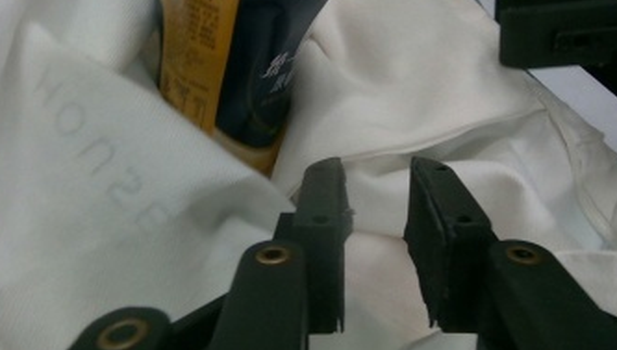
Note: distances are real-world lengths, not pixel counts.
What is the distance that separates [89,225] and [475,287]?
91mm

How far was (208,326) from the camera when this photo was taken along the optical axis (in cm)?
6.6

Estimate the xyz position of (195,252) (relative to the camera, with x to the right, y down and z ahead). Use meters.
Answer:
(-0.028, 0.020, 0.105)

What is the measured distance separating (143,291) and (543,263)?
0.090m

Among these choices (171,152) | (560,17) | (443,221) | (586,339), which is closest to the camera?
(586,339)

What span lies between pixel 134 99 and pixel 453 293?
0.085 m

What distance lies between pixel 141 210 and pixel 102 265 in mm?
17

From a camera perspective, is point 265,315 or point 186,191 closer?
point 265,315

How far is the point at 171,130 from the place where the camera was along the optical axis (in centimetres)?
10.1

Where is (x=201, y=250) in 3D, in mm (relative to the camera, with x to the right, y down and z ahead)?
(-27, 19, 105)

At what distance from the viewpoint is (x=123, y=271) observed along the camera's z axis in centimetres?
10.3

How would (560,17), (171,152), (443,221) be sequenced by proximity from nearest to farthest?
(443,221) → (171,152) → (560,17)

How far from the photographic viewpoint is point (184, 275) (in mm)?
104

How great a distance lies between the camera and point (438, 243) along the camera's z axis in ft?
0.246

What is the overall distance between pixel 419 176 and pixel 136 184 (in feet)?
0.226

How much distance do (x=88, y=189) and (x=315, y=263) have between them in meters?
0.065

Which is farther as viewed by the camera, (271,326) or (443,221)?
(443,221)

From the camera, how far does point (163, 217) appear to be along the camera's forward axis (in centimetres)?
10.2

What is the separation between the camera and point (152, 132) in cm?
10.1

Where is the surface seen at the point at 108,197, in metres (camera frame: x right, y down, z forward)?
(-0.050, 0.005, 0.104)

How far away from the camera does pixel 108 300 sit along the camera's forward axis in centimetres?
10.3

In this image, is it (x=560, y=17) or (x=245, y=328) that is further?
(x=560, y=17)

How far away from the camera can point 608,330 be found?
51 mm
